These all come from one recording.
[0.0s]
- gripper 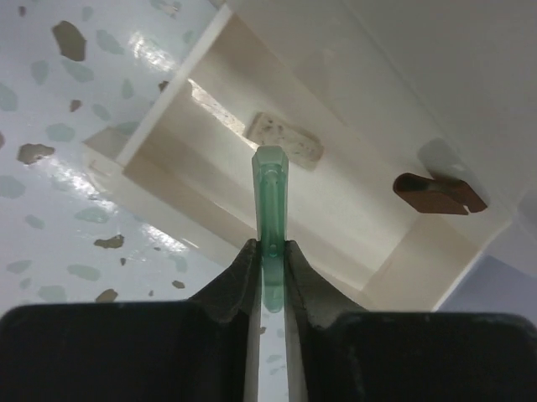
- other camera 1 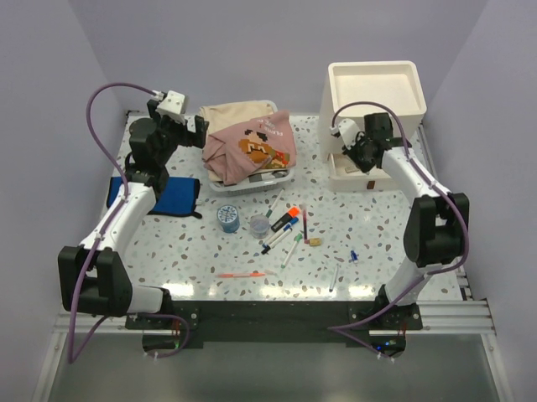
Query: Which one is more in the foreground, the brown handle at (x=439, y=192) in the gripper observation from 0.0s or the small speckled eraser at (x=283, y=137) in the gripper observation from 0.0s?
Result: the brown handle
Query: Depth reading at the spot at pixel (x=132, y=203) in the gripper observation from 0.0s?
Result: 6.1 inches
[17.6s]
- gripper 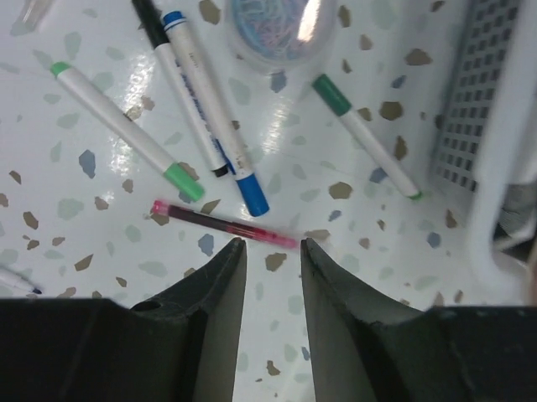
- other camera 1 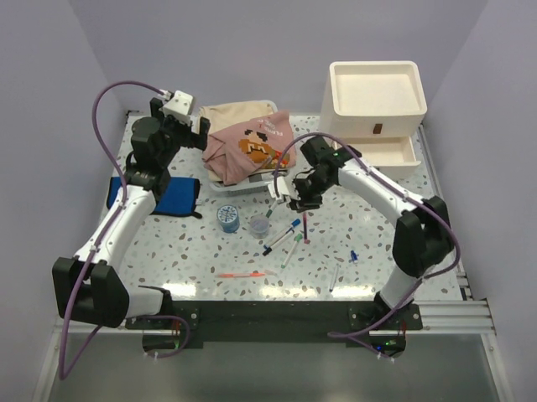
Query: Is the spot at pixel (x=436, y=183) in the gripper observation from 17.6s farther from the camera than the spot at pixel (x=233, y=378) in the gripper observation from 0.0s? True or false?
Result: true
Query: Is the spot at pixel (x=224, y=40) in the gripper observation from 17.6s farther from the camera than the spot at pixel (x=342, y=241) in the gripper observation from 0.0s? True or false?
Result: false
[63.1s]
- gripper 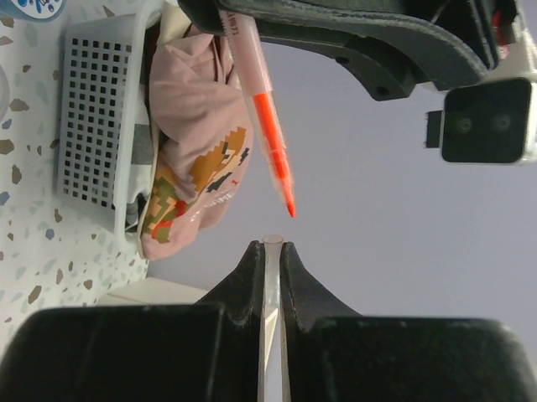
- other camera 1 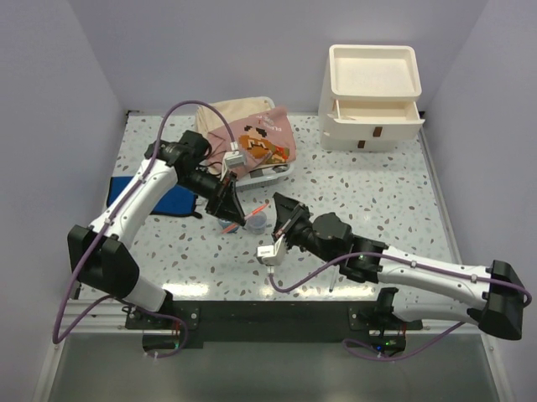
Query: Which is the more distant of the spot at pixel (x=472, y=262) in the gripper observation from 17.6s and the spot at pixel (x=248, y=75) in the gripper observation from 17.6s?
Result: the spot at pixel (x=248, y=75) in the gripper observation from 17.6s
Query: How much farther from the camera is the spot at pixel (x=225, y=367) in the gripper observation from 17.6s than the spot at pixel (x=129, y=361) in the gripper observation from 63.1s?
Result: 2.5 inches
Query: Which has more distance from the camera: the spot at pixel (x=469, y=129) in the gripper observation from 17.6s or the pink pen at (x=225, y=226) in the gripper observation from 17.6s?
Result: the pink pen at (x=225, y=226) in the gripper observation from 17.6s
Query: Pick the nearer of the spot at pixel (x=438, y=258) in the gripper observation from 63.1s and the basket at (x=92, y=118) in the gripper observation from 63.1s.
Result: the basket at (x=92, y=118) in the gripper observation from 63.1s
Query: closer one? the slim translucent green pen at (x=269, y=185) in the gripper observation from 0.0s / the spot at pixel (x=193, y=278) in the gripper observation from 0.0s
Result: the slim translucent green pen at (x=269, y=185) in the gripper observation from 0.0s
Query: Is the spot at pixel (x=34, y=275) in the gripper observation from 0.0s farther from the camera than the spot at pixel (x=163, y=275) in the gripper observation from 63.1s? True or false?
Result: false
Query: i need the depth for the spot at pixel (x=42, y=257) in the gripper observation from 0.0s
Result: 8.7 inches
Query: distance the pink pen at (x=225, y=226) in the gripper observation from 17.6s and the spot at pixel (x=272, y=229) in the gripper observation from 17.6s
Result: 1.5 inches
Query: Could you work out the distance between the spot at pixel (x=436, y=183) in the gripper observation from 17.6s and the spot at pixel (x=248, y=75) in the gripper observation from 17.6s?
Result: 6.2 inches
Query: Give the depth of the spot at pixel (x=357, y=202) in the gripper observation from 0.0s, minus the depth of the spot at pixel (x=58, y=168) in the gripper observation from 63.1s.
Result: -2.8 inches
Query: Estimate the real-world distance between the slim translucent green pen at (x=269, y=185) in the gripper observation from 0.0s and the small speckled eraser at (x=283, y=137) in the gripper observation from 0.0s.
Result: 4.4 inches
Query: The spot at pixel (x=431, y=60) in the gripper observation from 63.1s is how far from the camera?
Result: 5.5 inches
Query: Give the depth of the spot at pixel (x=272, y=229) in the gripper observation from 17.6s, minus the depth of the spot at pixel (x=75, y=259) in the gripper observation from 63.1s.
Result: -6.9 inches
